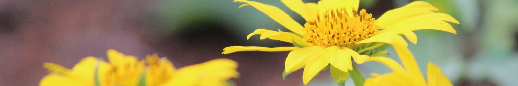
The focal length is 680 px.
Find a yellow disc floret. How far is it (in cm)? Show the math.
Location: (340, 28)
Edges: (304, 33), (377, 25)
Size in pixels = √((377 − 304)² + (33 − 25)²) = 73 px
Actual size ≈ 1.5 cm
Distance = focal length × actual size ÷ size in pixels = 680 × 1.5 ÷ 73 = 14.0 cm
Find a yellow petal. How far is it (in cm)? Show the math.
Location: (423, 23)
Edges: (374, 33), (457, 21)
Size in pixels = √((457 − 374)² + (33 − 21)²) = 84 px
Actual size ≈ 1.7 cm
Distance = focal length × actual size ÷ size in pixels = 680 × 1.7 ÷ 84 = 13.8 cm
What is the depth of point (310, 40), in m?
0.14
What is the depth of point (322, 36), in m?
0.14
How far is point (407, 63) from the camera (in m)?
0.11
